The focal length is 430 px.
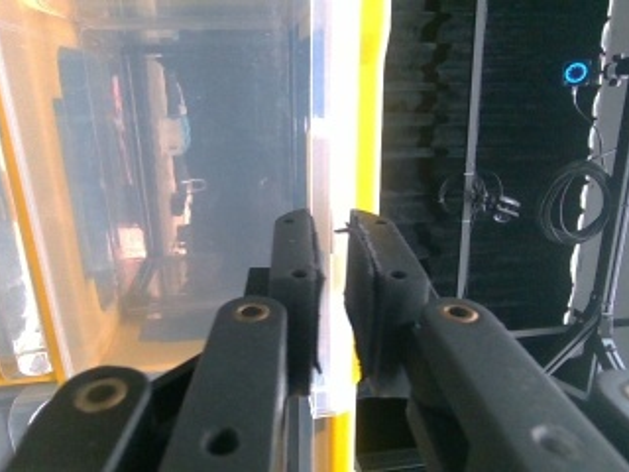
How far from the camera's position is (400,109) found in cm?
202.5

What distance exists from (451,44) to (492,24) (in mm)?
213

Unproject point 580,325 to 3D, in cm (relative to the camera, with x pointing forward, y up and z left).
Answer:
(136.6, -28.0, -83.1)

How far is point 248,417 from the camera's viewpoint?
0.051m

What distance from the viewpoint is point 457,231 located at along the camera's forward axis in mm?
2172

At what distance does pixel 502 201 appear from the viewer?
6.875ft

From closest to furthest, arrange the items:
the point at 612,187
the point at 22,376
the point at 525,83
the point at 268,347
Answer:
the point at 268,347 < the point at 22,376 < the point at 612,187 < the point at 525,83

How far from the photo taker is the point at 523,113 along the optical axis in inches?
83.06

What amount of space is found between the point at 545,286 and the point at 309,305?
2669 mm

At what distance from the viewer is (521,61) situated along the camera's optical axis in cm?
207.1

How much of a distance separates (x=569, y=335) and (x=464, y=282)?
90.1 centimetres

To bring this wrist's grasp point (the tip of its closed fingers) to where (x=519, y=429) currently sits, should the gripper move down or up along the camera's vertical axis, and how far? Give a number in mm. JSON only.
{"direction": "down", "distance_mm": 17}

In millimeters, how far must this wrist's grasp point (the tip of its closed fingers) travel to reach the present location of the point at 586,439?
70

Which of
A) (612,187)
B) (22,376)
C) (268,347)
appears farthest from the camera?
(612,187)

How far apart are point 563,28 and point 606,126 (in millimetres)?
533

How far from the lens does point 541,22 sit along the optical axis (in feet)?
6.769

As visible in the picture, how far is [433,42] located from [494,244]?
3.467ft

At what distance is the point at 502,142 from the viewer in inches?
83.08

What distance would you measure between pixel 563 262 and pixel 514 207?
607 millimetres

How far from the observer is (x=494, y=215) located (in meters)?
2.171

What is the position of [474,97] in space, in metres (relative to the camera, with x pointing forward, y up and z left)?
(2.046, 0.655, -0.754)

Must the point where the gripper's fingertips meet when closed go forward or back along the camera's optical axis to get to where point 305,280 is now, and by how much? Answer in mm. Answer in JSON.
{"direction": "back", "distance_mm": 33}

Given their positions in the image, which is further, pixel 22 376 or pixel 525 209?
pixel 525 209

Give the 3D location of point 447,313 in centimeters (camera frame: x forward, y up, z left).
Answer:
(7.4, -1.3, -2.3)

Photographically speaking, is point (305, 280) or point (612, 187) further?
point (612, 187)

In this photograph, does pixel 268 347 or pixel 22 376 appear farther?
pixel 22 376

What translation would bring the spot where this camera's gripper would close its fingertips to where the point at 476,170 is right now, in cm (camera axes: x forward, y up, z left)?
(200.4, 32.8, -78.4)
